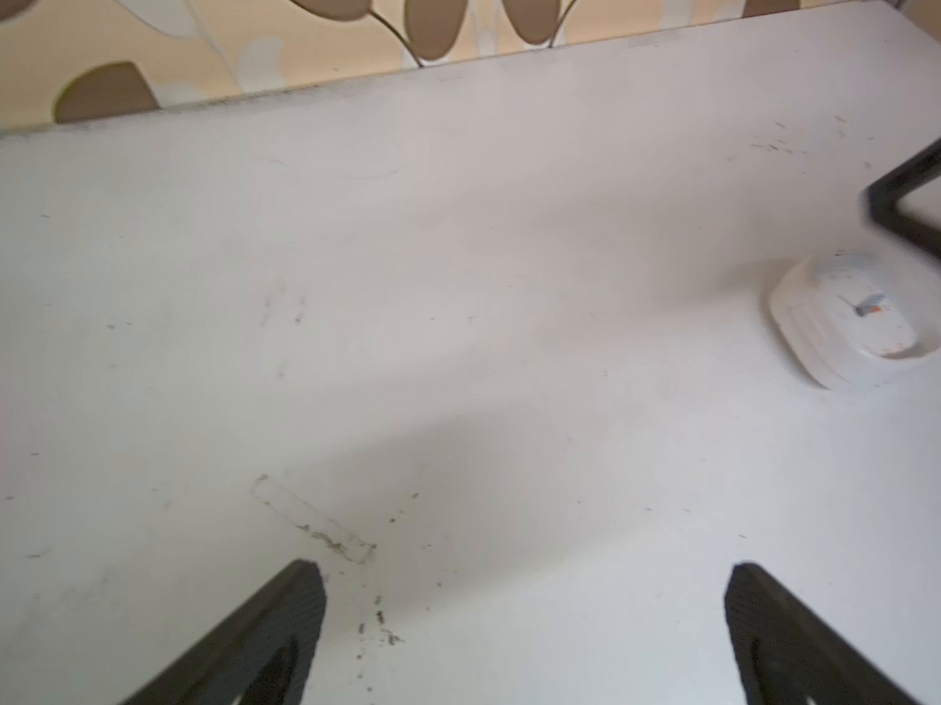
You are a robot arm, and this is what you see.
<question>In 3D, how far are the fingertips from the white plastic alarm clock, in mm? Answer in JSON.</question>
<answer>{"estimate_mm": 292}</answer>
